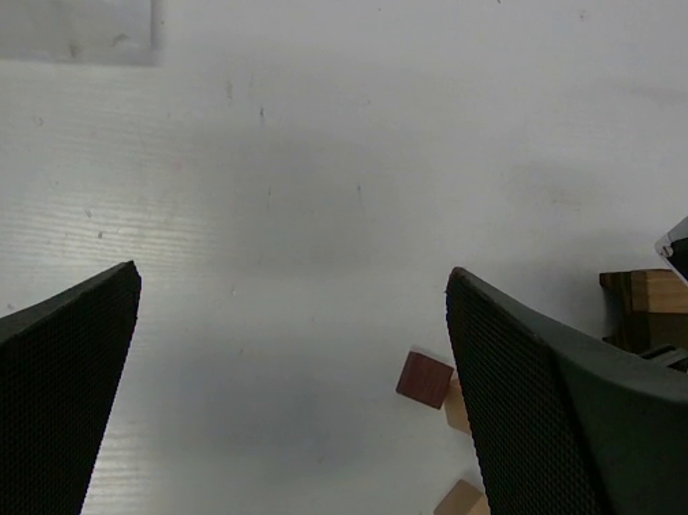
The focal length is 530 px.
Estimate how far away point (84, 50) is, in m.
0.35
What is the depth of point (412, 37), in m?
0.41
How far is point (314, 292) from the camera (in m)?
0.36
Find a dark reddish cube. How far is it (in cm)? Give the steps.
Pixel: (426, 377)
Edges: (403, 371), (447, 388)
Apparent size = √((447 - 403)² + (388 - 371)²) = 47 px
Actual size ≈ 3.2 cm
Distance = focal length · actual size / apparent size = 530 · 3.2 / 47 = 36.1 cm
